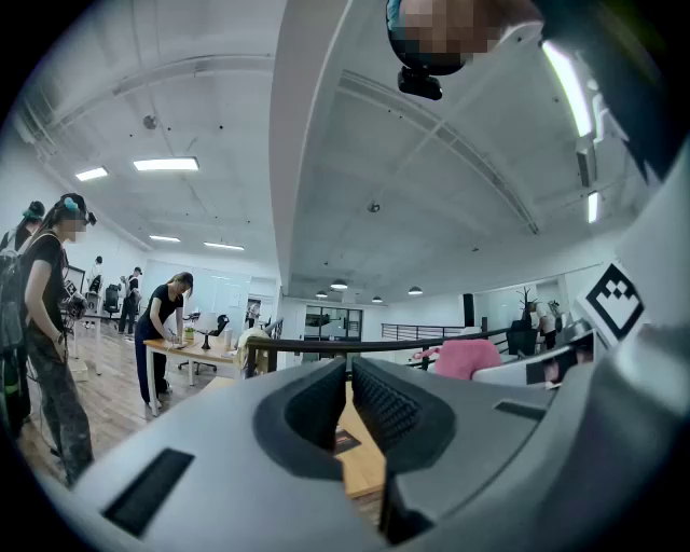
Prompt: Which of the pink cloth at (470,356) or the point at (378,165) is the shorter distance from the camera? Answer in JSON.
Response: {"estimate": "pink cloth at (470,356)"}

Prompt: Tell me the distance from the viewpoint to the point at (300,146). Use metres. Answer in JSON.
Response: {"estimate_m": 0.801}

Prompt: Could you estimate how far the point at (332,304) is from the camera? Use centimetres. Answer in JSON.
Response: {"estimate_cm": 666.0}

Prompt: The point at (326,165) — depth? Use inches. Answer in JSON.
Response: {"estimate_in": 91.9}

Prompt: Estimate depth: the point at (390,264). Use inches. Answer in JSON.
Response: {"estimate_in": 223.1}

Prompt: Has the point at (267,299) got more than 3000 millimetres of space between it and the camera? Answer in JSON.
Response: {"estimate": true}

